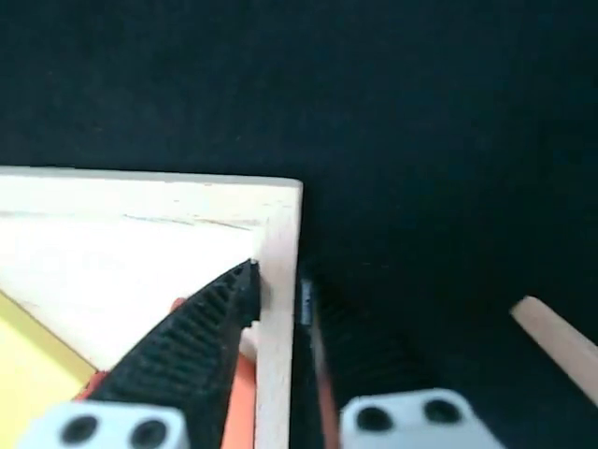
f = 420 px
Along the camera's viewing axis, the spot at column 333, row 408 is 0.081 m out.
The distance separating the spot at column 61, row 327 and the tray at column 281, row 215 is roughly 0.081 m.
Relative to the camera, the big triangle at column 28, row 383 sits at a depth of 0.133 m.
